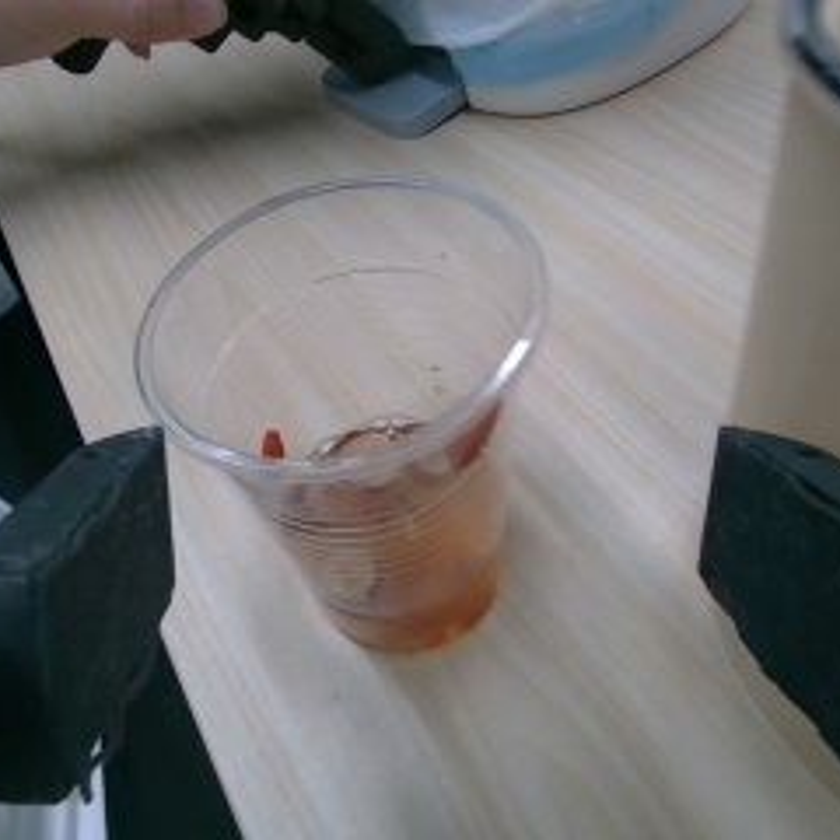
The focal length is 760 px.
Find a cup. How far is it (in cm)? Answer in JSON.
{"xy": [341, 323], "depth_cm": 16.7}
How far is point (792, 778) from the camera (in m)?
0.156
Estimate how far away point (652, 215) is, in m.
0.272
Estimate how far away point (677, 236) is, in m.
0.263
